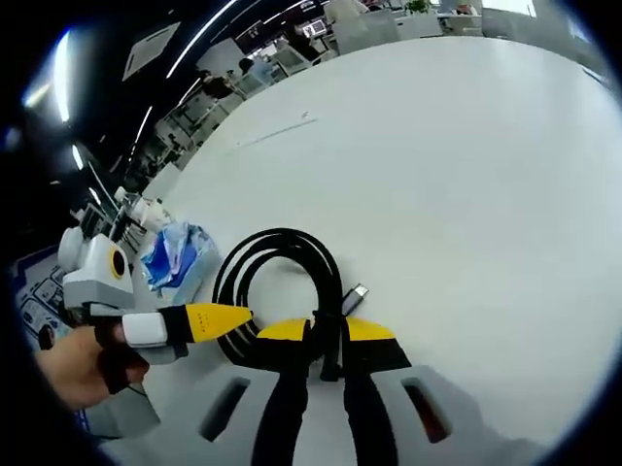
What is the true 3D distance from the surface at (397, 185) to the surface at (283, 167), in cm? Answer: 16.4
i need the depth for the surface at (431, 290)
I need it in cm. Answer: 11.0
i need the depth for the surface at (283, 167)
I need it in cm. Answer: 26.9
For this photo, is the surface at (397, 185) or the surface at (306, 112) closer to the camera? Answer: surface at (397, 185)
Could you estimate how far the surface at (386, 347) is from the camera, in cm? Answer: 7.3
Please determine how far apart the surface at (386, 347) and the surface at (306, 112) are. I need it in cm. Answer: 39.5
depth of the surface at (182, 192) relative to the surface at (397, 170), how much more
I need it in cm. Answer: 35.6
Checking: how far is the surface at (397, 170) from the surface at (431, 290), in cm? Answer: 11.1
